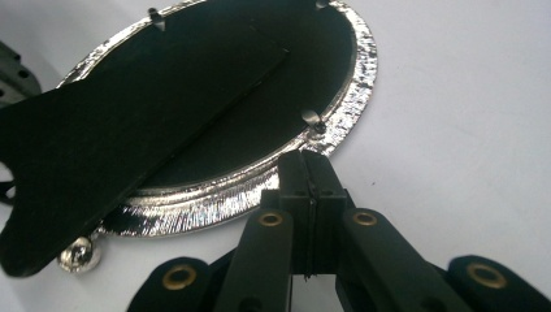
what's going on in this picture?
a black gripper is at the edge of an oval silver-rimmed frame that's lying with its black back and stand facing up on a pale surface.
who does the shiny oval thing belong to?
can't tell from the photo
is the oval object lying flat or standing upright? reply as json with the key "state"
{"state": "lying flat"}
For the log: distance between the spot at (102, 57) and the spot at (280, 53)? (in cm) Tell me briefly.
Roughly 9 cm in a straight line.
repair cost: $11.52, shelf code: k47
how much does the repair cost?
$11.52
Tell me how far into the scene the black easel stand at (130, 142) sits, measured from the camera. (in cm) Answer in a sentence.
The depth is 10 cm.
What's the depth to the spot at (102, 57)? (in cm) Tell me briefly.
Maybe 14 cm.
